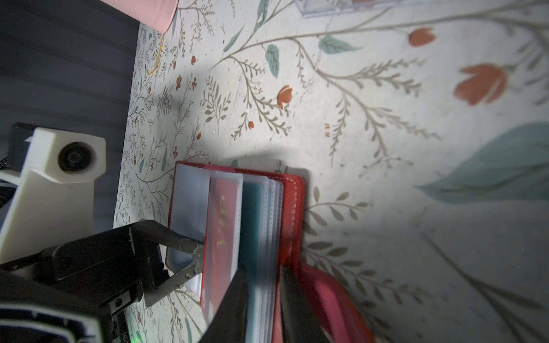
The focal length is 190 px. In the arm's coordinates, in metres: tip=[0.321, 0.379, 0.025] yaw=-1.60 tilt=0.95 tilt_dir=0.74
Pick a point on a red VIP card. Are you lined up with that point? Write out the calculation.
Red VIP card: pixel (222, 242)
Spot straight below the gripper: (267, 278)
Gap right in the picture ≈ -0.023 m
Gap up in the picture ≈ 0.014 m
Picture right, in the arm's axes = (cos(yaw), sin(yaw)) = (cos(-1.60), sin(-1.60)) = (-0.029, -1.000)
Picture up, in the arm's axes = (-sin(yaw), cos(yaw)) = (1.000, -0.029)
Move = gap right · picture right + gap up · picture up = -0.023 · (-0.029, -1.000) + 0.014 · (1.000, -0.029) = (0.015, 0.023) m
New position = tip + move = (0.321, 0.379) + (0.015, 0.023) = (0.336, 0.402) m
Distance to move = √(0.015² + 0.023²) = 0.027 m
Lined up (within 0.02 m)? 0.027 ≥ 0.02, so no
